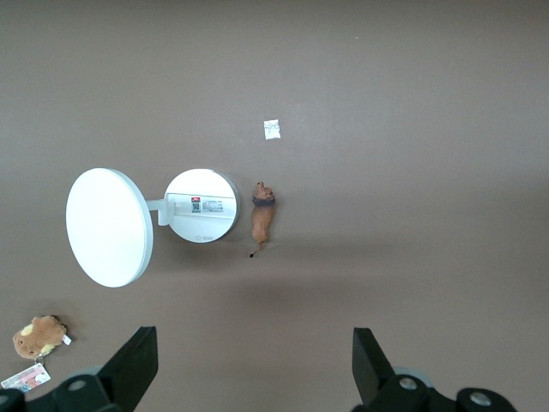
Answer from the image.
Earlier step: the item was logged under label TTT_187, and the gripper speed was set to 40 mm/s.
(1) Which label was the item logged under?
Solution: The item was logged under label TTT_187.
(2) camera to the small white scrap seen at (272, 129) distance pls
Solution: 0.535 metres
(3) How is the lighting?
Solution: The light is soft and fairly dim, with faint, blurry shadows on the surface.
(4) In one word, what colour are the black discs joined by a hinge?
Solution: White
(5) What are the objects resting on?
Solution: They are on a plain, smooth grey-brown surface.
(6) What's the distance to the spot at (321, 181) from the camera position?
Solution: 0.540 metres
